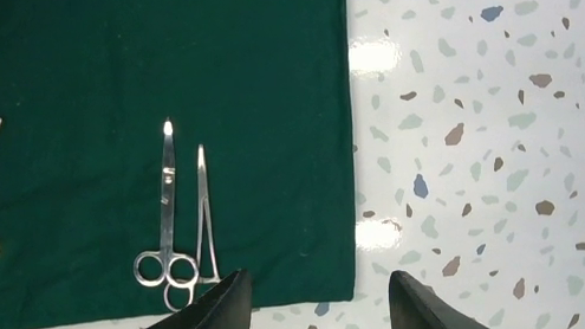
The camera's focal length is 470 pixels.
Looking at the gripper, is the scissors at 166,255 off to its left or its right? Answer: Left
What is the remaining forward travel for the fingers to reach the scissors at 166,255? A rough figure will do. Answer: 14 centimeters
